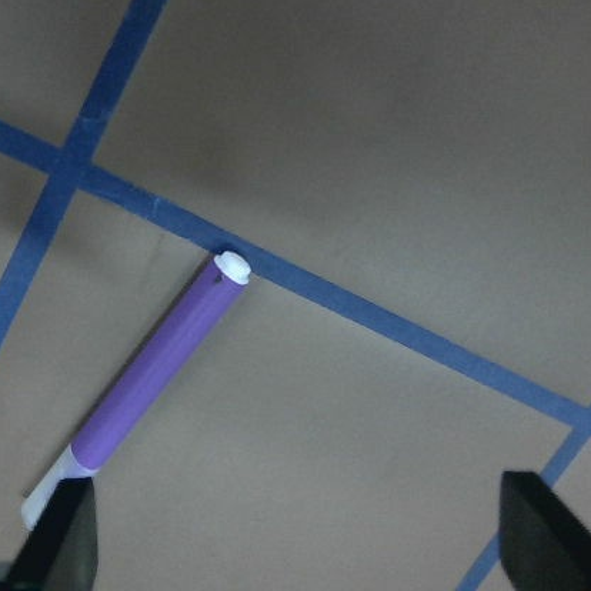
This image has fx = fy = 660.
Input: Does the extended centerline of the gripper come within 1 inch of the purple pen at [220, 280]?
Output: No.
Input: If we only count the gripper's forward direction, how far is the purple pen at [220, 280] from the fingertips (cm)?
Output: 7.6
